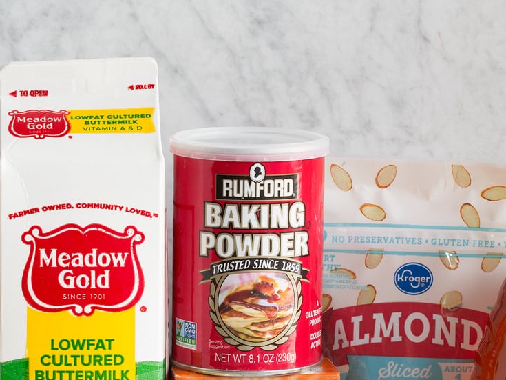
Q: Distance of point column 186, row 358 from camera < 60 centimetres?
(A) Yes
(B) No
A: (B)
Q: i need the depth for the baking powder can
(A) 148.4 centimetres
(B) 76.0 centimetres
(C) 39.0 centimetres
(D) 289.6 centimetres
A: (B)
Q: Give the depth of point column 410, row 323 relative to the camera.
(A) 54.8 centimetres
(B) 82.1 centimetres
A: (B)
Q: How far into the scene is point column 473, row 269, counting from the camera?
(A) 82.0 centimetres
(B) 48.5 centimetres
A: (A)
